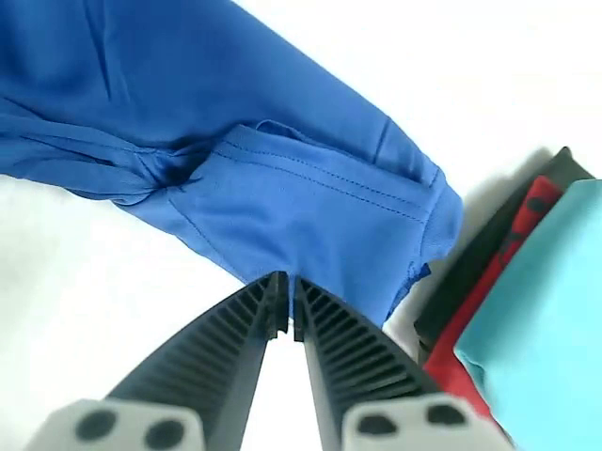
What's the range from the camera to the spot at x=111, y=190? I need it in centimeters. No need to be exact. Digits only. Answer: 20
the depth at the spot at x=448, y=81? I need it in centimeters. No need to be exact. Digits only. Answer: 24
Please tell me the depth of the dark shirt at x=489, y=250 as seen from the camera. I need it in centimeters. No need to be exact. Digits only. Answer: 24
distance from the dark shirt at x=489, y=250 to the spot at x=533, y=72? I need it in centimeters. No need to be exact. Digits only. Answer: 11
How far away from the viewer does the spot at x=518, y=163 sit? I need it in centimeters. No need to be exact. Digits only. Answer: 25
Distance, the spot at x=111, y=190 to the spot at x=518, y=163? I need it in centimeters. No need to be exact. Digits only. Answer: 23
Depth reading at the spot at x=411, y=214? I need it in centimeters. No need to be exact. Digits only. Answer: 23
Please tell me the depth of the spot at x=563, y=186 as seen from the camera. I need it in centimeters. No need to be exact. Digits only. Answer: 24
